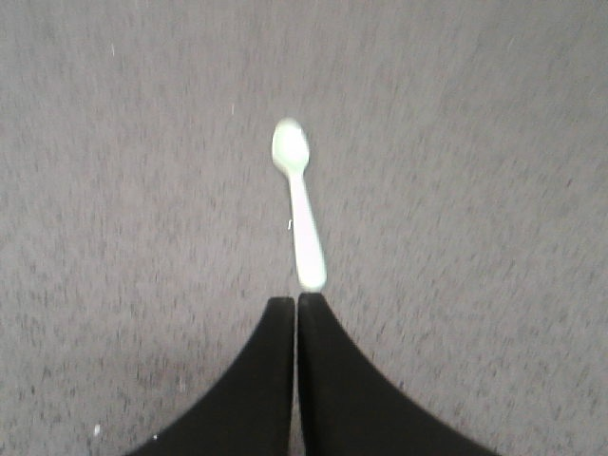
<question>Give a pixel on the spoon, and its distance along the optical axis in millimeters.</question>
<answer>301,203, 380 mm</answer>
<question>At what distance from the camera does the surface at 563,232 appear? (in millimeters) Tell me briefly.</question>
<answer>Approximately 410 mm.</answer>
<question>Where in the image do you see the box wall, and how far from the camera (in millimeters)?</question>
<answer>I can't see the box wall here.</answer>
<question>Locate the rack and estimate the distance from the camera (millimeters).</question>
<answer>I don't see any rack in this image.</answer>
